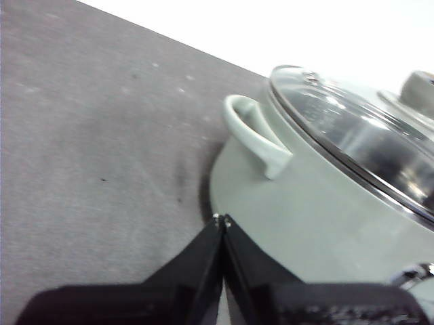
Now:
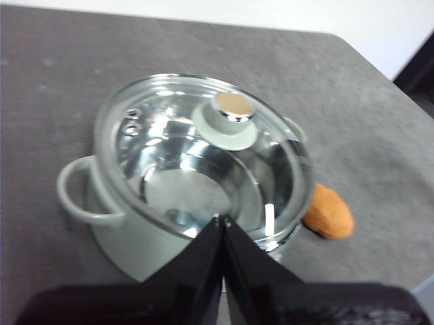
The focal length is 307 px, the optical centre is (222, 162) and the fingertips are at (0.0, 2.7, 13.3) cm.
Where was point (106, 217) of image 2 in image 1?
[274, 147]
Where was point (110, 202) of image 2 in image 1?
[275, 140]
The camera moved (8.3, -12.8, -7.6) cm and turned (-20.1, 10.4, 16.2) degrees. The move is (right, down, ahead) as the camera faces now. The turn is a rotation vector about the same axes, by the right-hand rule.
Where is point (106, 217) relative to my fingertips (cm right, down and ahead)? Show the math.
Same point in image 1: (274, 147)
Lens distortion: small
Without the rotation = (274, 147) rotated by (20.1, -10.4, -16.2) degrees = (197, 27)
Disparity in y = 27 − 217 = -190 px
Pixels from centre = 27 − 162 = -135 px
Depth = (focal length × move down − pixels from centre × move ahead) ÷ disparity = (307 × (-12.8) − (-135) × (-7.6)) ÷ (-190) = (-3929.6 − 1026) ÷ (-190) = -4955.6 ÷ (-190) = 26.1 cm
Right of the camera = (x − centre x) × depth ÷ focal length = (106 − 222) × 26.1 ÷ 307 = -9.9 cm
Down from the camera = (y − centre y) × depth ÷ focal length = (217 − 162) × 26.1 ÷ 307 = 4.7 cm
Offset = (right, down, depth) − fingertips = (-9.9, 4.7, 26.1) − (0.0, 2.7, 13.3) = (-9.9, 2.0, 12.8) cm
Is that point where the fingertips would close? no
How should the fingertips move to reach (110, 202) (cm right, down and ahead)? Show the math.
Same point in image 1: (275, 140)
Lens distortion: small
Without the rotation = (275, 140) rotated by (20.1, -10.4, -16.2) degrees = (196, 19)
Disparity in y = 19 − 202 = -183 px
Pixels from centre = 19 − 162 = -143 px
Depth = (focal length × move down − pixels from centre × move ahead) ÷ disparity = (307 × (-12.8) − (-143) × (-7.6)) ÷ (-183) = (-3929.6 − 1086.8) ÷ (-183) = -5016.4 ÷ (-183) = 27.4 cm
Right of the camera = (x − centre x) × depth ÷ focal length = (110 − 222) × 27.4 ÷ 307 = -10.0 cm
Down from the camera = (y − centre y) × depth ÷ focal length = (202 − 162) × 27.4 ÷ 307 = 3.6 cm
Offset = (right, down, depth) − fingertips = (-10.0, 3.6, 27.4) − (0.0, 2.7, 13.3) = (-10.0, 0.9, 14.1) cm
Is that point where the fingertips would close? no
